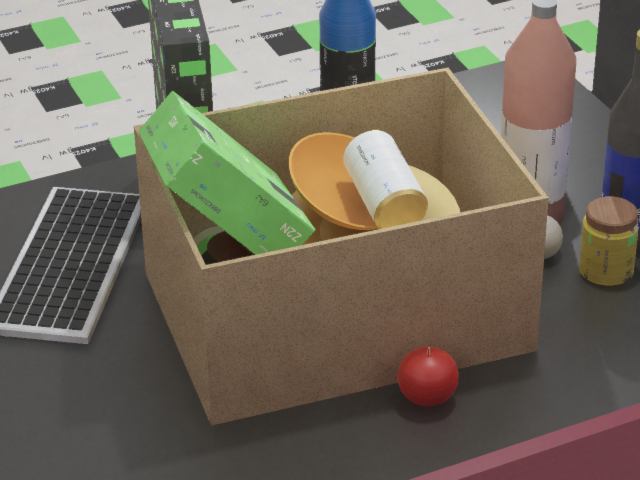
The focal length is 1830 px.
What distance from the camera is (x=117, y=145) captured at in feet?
12.212

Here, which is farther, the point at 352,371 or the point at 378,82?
the point at 378,82

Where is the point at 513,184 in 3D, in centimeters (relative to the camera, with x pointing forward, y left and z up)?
(211.6, -22.3, 6.4)

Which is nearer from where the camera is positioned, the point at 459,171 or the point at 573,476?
the point at 573,476

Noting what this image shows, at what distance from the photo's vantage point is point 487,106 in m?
2.609

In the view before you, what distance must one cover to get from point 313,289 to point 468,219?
0.615 feet

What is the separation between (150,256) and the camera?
2.237 m

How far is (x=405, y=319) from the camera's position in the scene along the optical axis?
2071 mm

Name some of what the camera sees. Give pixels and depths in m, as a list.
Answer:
- can (384,180): 2.108 m
- box (223,179): 1.978 m

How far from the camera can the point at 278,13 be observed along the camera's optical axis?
4.160 metres

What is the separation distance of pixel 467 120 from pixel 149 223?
15.89 inches

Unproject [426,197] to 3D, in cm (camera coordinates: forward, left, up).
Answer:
(220.3, -12.8, 5.1)

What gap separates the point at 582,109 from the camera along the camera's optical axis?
8.529 ft

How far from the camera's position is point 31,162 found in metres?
3.675

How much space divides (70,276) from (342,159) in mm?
367

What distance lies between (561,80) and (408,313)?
1.240ft

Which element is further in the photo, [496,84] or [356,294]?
[496,84]

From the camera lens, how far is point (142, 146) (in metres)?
2.137
